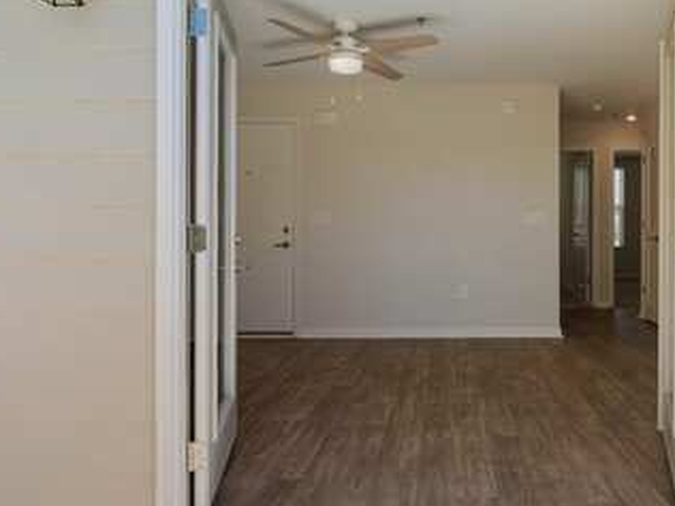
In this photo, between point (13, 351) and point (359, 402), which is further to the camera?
point (359, 402)

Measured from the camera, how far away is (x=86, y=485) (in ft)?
9.16

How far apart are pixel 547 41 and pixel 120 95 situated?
13.5ft

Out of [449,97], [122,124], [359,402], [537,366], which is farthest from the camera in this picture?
[449,97]

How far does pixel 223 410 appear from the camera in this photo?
343cm

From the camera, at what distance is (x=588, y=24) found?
5429mm

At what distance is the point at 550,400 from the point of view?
4.80 metres

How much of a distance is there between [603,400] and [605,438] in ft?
3.14

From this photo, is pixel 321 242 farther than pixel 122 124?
Yes

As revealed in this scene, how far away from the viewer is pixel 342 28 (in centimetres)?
549

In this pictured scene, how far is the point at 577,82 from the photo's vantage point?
7.38 metres

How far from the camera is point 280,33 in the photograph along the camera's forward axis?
599 centimetres

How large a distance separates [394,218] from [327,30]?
2624mm

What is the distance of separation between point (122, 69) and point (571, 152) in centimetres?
814

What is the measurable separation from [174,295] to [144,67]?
76cm

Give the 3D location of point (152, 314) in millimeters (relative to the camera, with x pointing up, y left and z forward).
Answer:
(-202, 594, 2744)

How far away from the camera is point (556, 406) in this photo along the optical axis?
15.1 ft

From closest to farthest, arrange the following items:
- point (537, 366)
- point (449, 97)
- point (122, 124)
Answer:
point (122, 124) < point (537, 366) < point (449, 97)

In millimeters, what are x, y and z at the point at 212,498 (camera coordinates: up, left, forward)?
(-904, 445, 3047)

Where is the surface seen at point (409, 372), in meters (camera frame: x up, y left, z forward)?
(-0.89, -0.54, 5.87)

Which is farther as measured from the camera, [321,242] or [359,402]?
[321,242]

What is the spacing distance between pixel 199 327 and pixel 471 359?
3.90 m

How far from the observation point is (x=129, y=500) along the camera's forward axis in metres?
2.77
